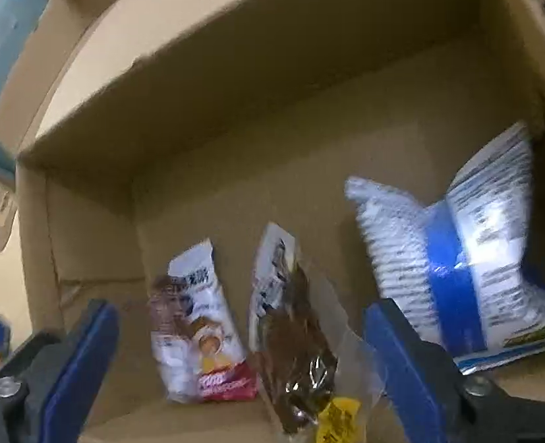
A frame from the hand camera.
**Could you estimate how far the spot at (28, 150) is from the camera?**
21 cm.

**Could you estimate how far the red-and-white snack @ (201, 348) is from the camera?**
25 cm.

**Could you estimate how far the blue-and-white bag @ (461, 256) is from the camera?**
14 cm.

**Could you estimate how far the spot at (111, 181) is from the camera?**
29 cm.

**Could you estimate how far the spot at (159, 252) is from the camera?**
29 cm.

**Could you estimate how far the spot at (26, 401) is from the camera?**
7 cm.

